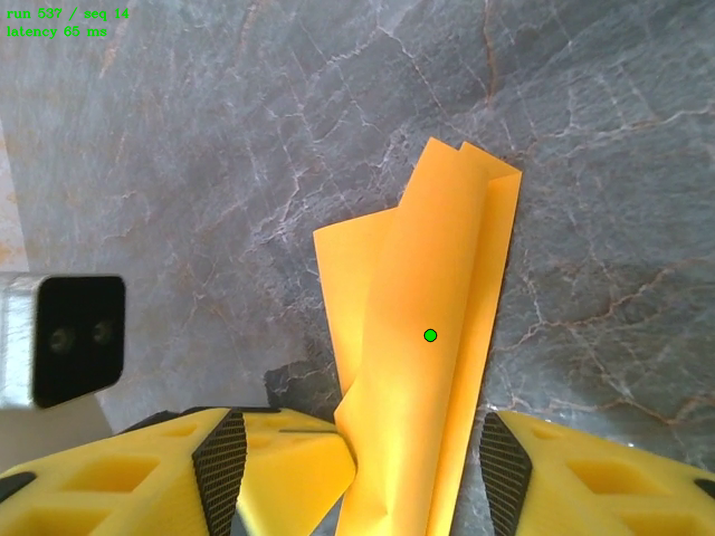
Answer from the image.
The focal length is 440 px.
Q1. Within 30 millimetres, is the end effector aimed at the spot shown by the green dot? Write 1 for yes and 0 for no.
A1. 1

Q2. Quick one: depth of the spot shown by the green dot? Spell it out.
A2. One hundred twelve millimetres

